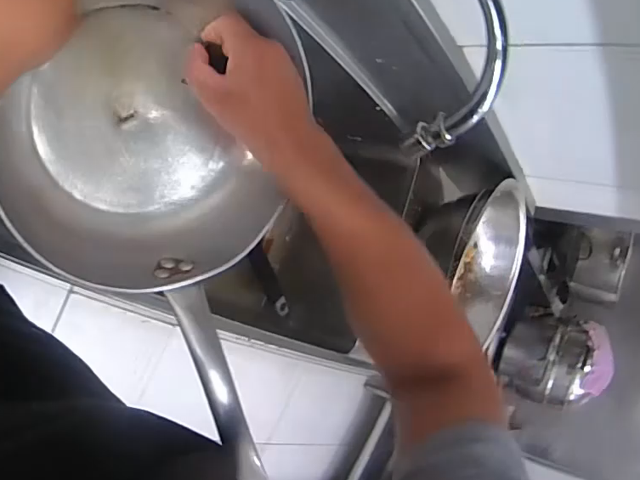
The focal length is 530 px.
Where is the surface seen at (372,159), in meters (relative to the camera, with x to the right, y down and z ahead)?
(0.097, -0.141, 0.950)

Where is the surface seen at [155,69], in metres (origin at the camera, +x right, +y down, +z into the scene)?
(-0.145, -0.154, 0.436)

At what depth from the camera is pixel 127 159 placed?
17.03 inches

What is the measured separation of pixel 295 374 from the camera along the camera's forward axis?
2146mm

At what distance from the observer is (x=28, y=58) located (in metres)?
0.240

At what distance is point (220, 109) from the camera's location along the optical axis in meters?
0.401

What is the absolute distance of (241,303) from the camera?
90.7cm

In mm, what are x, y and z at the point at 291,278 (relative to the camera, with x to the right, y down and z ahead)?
(-53, 74, 1023)

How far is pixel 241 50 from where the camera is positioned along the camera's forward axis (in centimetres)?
39.4

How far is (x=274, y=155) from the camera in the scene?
1.303 feet

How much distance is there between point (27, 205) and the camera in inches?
13.94

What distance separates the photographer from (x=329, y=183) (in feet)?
1.309
